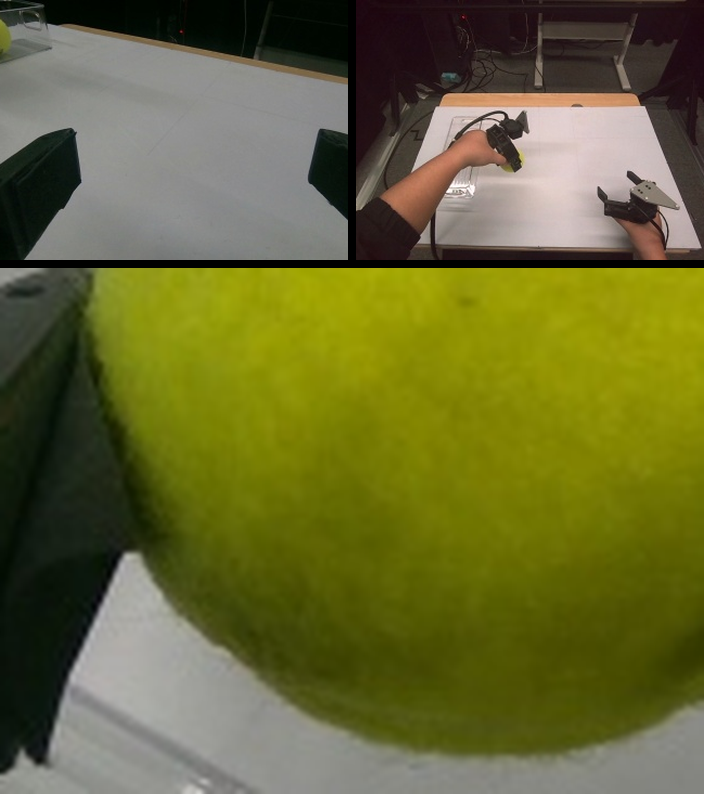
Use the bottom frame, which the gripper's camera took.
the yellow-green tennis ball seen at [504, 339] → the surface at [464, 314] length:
0.003 m
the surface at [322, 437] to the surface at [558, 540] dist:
0.017 m
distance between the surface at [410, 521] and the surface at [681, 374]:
0.021 m
